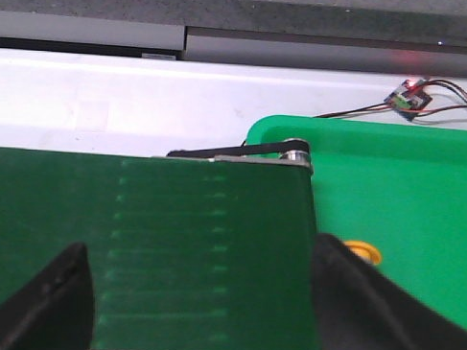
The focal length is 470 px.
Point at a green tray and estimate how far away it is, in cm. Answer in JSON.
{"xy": [430, 195], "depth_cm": 44.9}
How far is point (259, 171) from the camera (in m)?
0.37
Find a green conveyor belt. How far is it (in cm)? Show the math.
Pixel: (85, 232)
Opposite edges: (101, 349), (111, 155)
Apparent size = √((111 - 101)² + (349 - 155)²) = 194 px
True size ≈ 14.1 cm
Depth = focal length × true size / apparent size = 470 × 14.1 / 194 = 34.2 cm
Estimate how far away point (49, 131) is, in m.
0.47
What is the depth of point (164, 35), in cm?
52.2
